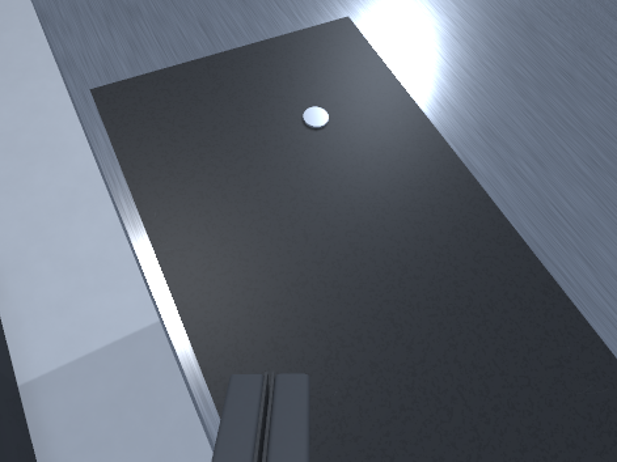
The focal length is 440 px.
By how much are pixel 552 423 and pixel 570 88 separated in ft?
0.88

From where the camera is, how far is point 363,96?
342 millimetres

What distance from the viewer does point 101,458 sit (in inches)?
32.33

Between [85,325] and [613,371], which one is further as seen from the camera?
[85,325]

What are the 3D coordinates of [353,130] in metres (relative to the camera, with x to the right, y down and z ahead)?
(0.033, -0.075, 0.326)

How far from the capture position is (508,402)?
0.803 ft

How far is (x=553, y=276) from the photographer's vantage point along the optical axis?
11.14 inches

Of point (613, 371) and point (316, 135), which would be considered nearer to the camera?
point (613, 371)

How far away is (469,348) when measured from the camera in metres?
0.26

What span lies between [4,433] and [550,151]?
909 mm

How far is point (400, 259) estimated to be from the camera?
11.03 inches

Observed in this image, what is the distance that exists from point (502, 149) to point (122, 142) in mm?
275

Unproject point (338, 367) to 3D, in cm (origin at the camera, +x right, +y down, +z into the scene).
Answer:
(1.7, 7.6, 24.7)

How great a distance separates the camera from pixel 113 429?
844 millimetres

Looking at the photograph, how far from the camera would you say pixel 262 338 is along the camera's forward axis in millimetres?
251

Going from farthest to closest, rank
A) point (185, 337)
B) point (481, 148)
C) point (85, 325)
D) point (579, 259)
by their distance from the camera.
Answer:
point (85, 325), point (481, 148), point (579, 259), point (185, 337)

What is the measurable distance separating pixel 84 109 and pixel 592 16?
451 mm
